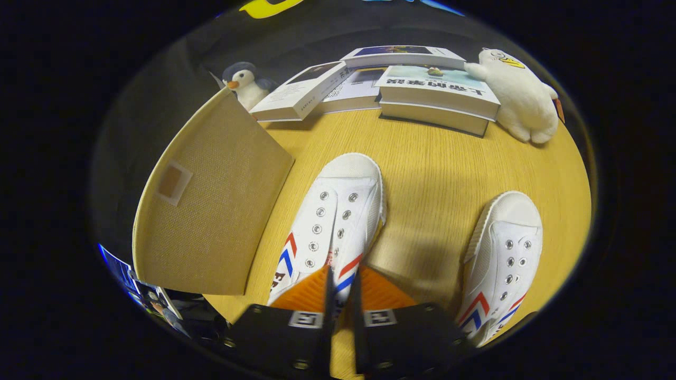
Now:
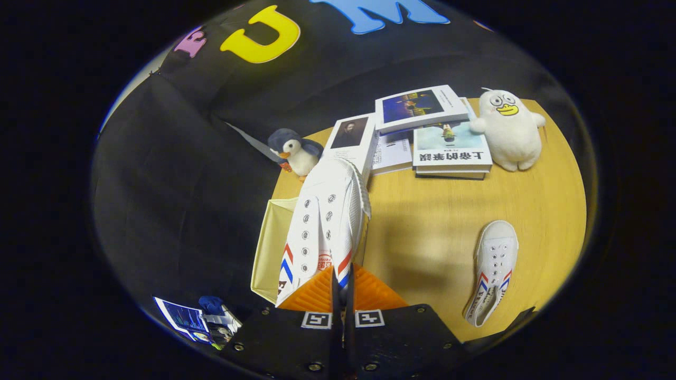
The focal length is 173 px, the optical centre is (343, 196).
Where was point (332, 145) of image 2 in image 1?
[289, 82]
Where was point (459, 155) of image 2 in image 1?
[449, 86]
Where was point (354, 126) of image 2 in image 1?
[322, 68]
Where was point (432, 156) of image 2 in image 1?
[406, 81]
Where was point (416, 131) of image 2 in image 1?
[391, 66]
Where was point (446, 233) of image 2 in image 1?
[413, 199]
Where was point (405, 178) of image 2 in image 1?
[364, 118]
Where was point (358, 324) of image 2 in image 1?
on the gripper
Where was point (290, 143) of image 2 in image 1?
[242, 73]
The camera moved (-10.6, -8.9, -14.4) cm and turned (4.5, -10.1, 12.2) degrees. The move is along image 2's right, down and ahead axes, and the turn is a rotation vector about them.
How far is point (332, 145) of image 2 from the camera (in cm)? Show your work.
Match in image 1: (289, 82)
Lens distortion: too large to triangulate
Depth ≈ 53.6 cm
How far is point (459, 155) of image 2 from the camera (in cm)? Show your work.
Match in image 1: (449, 86)
Lens distortion: too large to triangulate
Depth ≈ 28.6 cm
